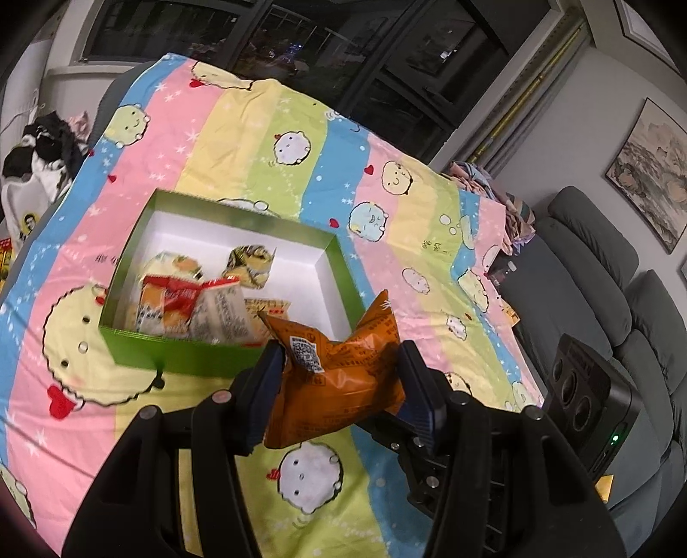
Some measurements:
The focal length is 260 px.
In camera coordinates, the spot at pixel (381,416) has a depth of 5 inches.
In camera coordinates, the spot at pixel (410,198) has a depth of 26 inches.
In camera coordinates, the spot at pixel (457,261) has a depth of 29 inches.
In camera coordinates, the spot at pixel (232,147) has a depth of 16 inches.
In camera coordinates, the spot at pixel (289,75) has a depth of 34 inches.
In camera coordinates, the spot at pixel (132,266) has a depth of 8 inches.
